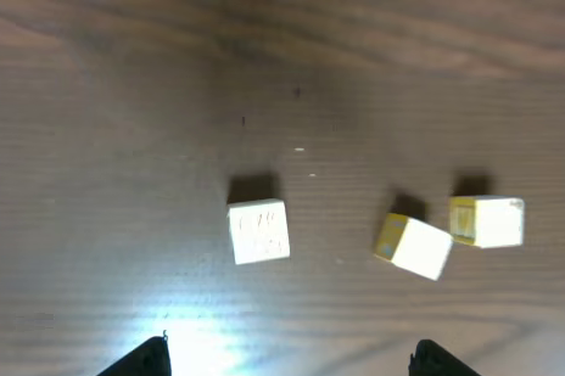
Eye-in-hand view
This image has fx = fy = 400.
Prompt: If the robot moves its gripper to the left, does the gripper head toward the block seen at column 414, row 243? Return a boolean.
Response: false

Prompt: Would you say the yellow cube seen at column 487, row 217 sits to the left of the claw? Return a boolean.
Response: false

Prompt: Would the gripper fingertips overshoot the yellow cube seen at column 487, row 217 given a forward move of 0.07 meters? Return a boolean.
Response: false

